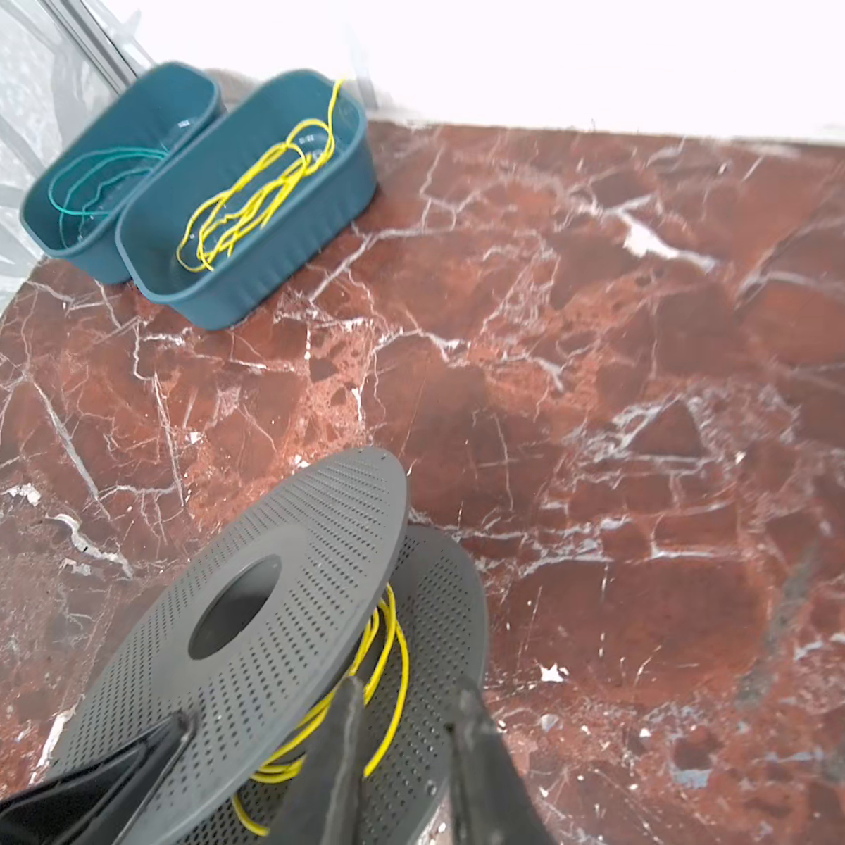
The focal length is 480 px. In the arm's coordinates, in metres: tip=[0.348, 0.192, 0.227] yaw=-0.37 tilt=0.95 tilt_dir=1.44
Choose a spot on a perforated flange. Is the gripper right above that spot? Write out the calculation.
Perforated flange: at (312, 543)
Going straight down, the gripper lands at: (509, 675)
Error right in the picture ≈ -0.067 m
Error up in the picture ≈ 0.051 m
Picture right, in the arm's axes = (cos(yaw), sin(yaw)) = (cos(-0.37), sin(-0.37)) = (0.932, -0.362)
Picture up, in the arm's axes = (-sin(yaw), cos(yaw)) = (0.362, 0.932)
Move = error right · picture right + error up · picture up = -0.067 · (0.932, -0.362) + 0.051 · (0.362, 0.932) = (-0.044, 0.072) m
Goal = tip + move = (0.348, 0.192) + (-0.044, 0.072) = (0.304, 0.264) m
Length of the move = √((-0.044)² + 0.072²) = 0.084 m
Lined up (within 0.02 m)? 0.084 ≥ 0.02, so no
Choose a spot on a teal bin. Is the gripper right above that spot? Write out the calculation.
Teal bin: at (213, 297)
Going straight down, the gripper lands at: (509, 675)
Error right in the picture ≈ -0.216 m
Error up in the picture ≈ 0.272 m
Picture right, in the arm's axes = (cos(yaw), sin(yaw)) = (cos(-0.37), sin(-0.37)) = (0.932, -0.362)
Picture up, in the arm's axes = (-sin(yaw), cos(yaw)) = (0.362, 0.932)
Move = error right · picture right + error up · picture up = -0.216 · (0.932, -0.362) + 0.272 · (0.362, 0.932) = (-0.103, 0.332) m
Goal = tip + move = (0.348, 0.192) + (-0.103, 0.332) = (0.245, 0.524) m
Length of the move = √((-0.103)² + 0.332²) = 0.348 m
Lined up (within 0.02 m)? 0.348 ≥ 0.02, so no
